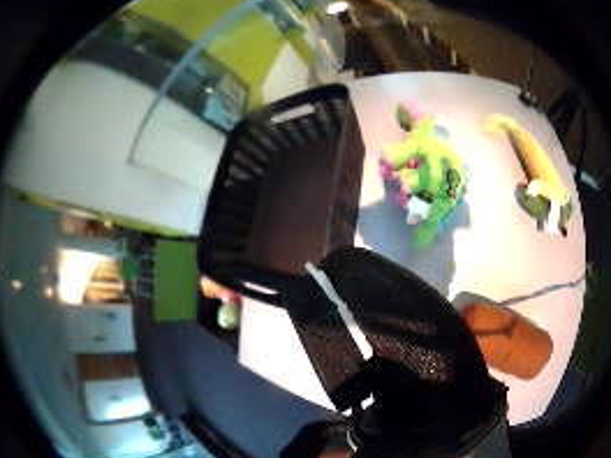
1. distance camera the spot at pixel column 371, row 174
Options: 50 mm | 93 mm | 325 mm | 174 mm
325 mm
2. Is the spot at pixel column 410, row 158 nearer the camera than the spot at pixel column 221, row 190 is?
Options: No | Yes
Yes
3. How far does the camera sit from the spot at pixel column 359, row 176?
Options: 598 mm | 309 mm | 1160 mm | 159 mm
309 mm
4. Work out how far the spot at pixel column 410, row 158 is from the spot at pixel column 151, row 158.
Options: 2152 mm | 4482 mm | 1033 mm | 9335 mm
2152 mm
